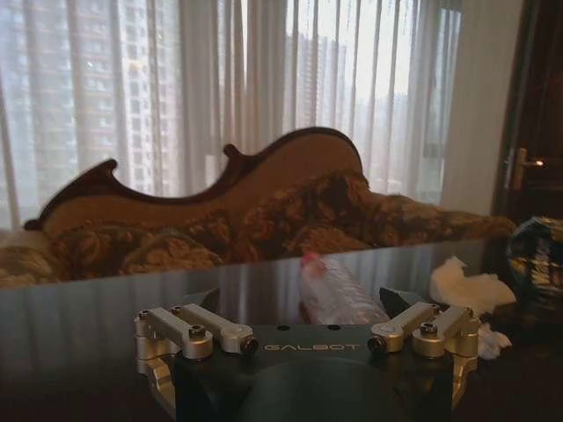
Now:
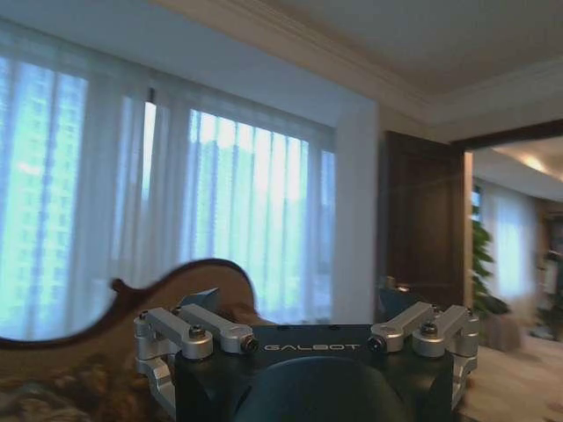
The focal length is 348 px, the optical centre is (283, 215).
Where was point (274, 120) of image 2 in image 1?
out of view
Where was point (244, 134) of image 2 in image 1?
out of view
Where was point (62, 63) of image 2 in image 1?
out of view
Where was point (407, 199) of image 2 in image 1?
[560, 52]
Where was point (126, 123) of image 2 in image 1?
out of view
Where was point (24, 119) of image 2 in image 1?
out of view
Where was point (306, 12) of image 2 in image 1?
out of view
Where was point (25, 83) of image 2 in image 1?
out of view
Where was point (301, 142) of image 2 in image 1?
out of view
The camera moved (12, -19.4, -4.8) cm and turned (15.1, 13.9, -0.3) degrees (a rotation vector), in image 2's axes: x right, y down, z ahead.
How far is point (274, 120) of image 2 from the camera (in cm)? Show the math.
Match in image 1: out of view, so can't triangulate
Depth by eye ≈ 257.6 cm
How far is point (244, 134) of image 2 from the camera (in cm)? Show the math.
Match in image 1: out of view, so can't triangulate
Depth by eye ≈ 242.8 cm
